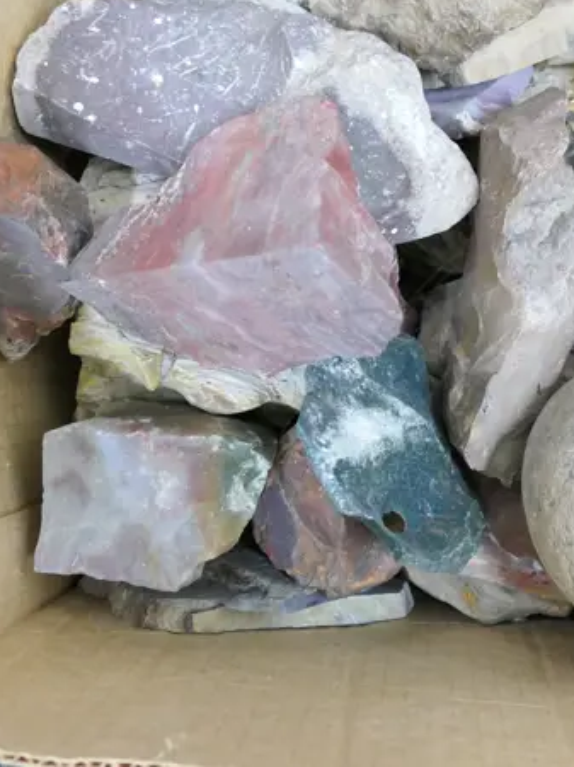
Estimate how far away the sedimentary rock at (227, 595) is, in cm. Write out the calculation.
Edges: (90, 595), (405, 580)
True size ≈ 12.6 cm
Size in the image = sqrt((405 - 90)^2 + (595 - 580)^2) = 315 px
Focal length ≈ 1260 px
Depth = focal length * true size / size in the image = 1260 * 12.6 / 315 = 50.4 cm
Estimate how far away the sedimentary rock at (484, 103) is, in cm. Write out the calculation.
Edges: (425, 99), (533, 77)
True size ≈ 4.5 cm
Size in the image = sqrt((533 - 425)^2 + (99 - 77)^2) = 110 px
Depth = focal length * true size / size in the image = 1260 * 4.5 / 110 = 51.5 cm
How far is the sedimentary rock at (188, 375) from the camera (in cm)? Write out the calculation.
Edges: (69, 337), (301, 401)
True size ≈ 9.5 cm
Size in the image = sqrt((301 - 69)^2 + (401 - 337)^2) = 241 px
Depth = focal length * true size / size in the image = 1260 * 9.5 / 241 = 49.7 cm
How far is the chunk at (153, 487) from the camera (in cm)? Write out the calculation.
Edges: (42, 466), (271, 466)
True size ≈ 8.5 cm
Size in the image = 271 - 42 = 229 px
Depth = focal length * true size / size in the image = 1260 * 8.5 / 229 = 46.8 cm
